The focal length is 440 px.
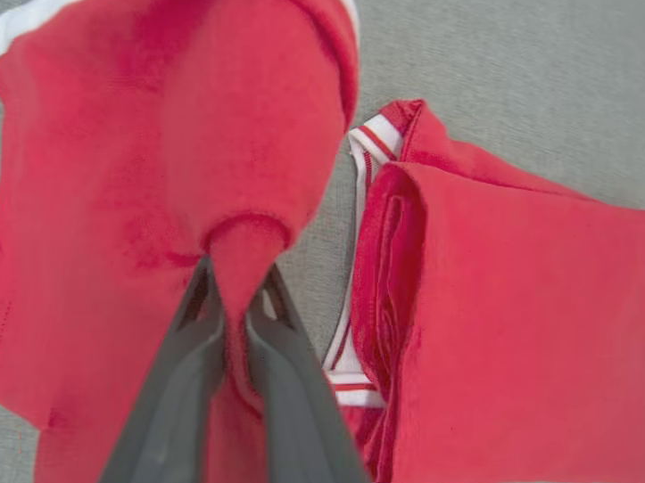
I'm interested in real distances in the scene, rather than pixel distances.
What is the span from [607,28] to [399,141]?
20.3 cm

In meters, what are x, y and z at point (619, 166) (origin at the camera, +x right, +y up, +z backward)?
(0.182, 0.047, -0.301)

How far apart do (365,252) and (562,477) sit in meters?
0.169

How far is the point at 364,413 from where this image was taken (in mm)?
214

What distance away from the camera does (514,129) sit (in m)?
0.273

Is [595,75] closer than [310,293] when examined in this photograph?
No

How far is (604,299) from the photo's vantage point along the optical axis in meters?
0.250

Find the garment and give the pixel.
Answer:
[107,191]

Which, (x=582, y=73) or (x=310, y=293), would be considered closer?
(x=310, y=293)

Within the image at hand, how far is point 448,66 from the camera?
10.31 inches

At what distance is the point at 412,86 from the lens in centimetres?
25.0

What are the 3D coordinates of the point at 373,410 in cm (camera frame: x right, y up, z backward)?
(2.4, -8.1, -21.5)

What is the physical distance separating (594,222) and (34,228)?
27.7cm

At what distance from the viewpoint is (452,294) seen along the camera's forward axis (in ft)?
0.680

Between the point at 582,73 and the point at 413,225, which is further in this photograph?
the point at 582,73

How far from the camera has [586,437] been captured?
0.822 ft

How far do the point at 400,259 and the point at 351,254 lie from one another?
3.0cm

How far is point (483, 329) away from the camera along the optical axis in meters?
0.215
